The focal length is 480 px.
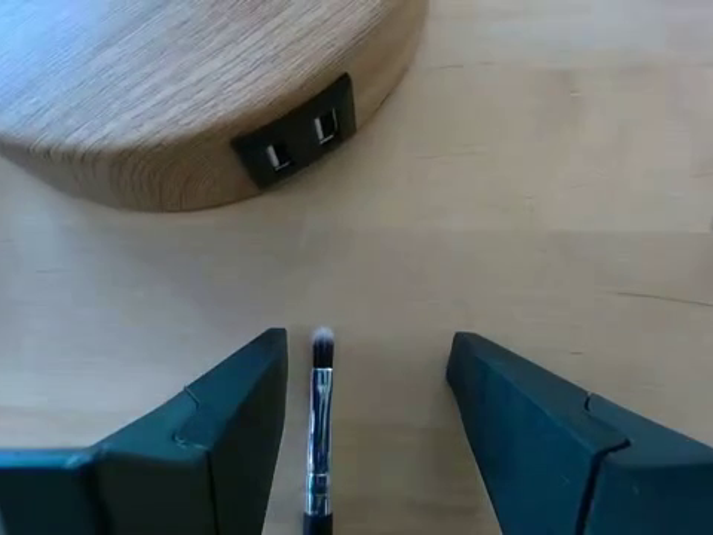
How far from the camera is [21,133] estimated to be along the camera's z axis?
3.30 inches

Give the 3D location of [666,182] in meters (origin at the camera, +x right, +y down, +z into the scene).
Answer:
(0.071, -0.020, 0.113)

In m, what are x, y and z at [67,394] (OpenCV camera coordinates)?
(-0.066, 0.029, 0.107)

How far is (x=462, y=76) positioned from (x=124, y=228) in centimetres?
9.0

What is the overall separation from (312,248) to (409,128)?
0.04 meters

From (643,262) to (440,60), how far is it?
0.07m

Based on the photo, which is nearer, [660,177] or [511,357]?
[511,357]

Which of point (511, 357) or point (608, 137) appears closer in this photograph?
point (511, 357)

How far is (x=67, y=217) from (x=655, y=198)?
14.0cm

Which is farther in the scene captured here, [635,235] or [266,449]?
[635,235]

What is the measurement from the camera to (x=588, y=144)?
115 millimetres

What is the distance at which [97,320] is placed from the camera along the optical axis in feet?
0.36

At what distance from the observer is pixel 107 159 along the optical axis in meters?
0.09

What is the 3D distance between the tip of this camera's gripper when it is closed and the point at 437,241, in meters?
0.03

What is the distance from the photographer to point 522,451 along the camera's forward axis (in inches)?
3.05

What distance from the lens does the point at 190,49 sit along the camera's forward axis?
0.09 metres

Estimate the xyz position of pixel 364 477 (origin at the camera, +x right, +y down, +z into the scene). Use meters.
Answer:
(0.002, 0.045, 0.102)

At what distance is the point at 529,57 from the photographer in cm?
11.9

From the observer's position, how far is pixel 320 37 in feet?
0.28

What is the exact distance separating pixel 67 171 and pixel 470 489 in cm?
10.5

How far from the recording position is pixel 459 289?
0.359 feet

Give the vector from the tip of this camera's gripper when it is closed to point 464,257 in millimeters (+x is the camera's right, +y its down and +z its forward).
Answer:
(19, -22, 1)

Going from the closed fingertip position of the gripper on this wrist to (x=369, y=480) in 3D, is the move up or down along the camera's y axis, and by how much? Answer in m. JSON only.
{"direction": "down", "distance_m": 0.025}

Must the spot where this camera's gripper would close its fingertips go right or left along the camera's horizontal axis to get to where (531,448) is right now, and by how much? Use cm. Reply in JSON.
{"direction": "right", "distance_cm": 2.2}

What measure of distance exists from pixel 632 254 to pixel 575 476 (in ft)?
0.21
